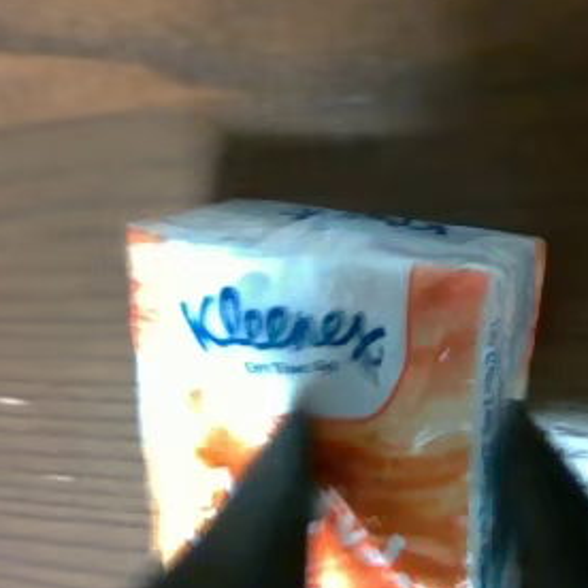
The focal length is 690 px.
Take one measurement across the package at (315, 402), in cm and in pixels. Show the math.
Actual size ≈ 4.7 cm
Edges: (140, 388), (501, 417)
Apparent size = √((501 - 140)² + (417 - 388)²) = 362 px
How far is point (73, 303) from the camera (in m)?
0.124
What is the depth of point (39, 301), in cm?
12.6
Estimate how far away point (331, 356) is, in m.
0.080
